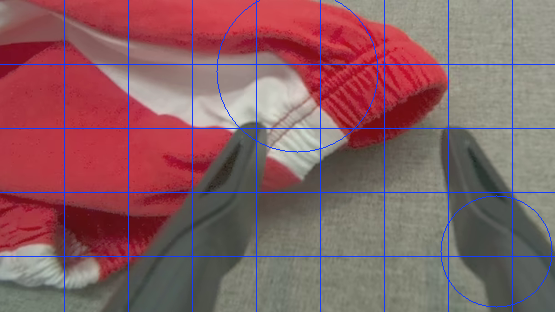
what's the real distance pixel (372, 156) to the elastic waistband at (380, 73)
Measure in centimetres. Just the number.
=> 3.9
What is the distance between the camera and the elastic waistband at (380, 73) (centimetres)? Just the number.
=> 12.5
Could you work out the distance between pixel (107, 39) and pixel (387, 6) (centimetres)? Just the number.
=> 13.1
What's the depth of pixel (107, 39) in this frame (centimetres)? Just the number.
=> 15.0
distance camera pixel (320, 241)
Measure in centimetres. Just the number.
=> 14.3
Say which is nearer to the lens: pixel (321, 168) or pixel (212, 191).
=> pixel (212, 191)
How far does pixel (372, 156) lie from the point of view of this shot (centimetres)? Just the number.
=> 15.6
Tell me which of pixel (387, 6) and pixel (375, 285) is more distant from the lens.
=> pixel (387, 6)
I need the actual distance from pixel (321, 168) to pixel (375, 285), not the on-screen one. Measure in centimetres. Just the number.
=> 4.6
